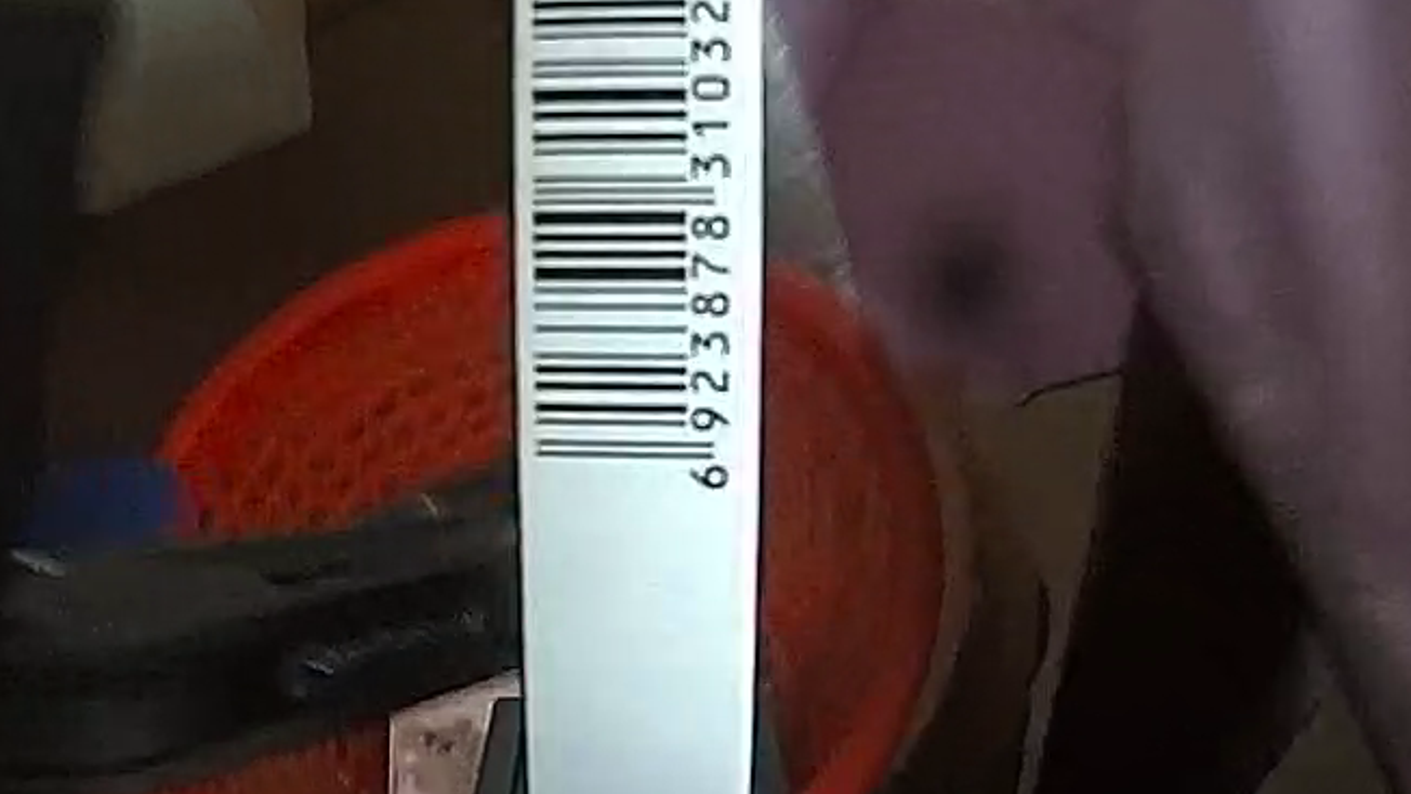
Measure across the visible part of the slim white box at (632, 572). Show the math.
True span ≈ 1.5 cm
Edge pixels: (520, 572), (758, 572)
Apparent span = 758 - 520 = 238 px
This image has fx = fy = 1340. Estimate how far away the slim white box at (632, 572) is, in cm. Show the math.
Depth = focal length × true span / apparent span = 1340 × 1.5 / 238 = 8.4 cm
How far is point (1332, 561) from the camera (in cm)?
13.0
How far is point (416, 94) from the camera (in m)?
1.341
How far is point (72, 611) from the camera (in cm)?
13.8
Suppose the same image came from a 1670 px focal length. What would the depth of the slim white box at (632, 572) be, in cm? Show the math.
Depth = focal length × true span / apparent span = 1670 × 1.5 / 238 = 10.5 cm
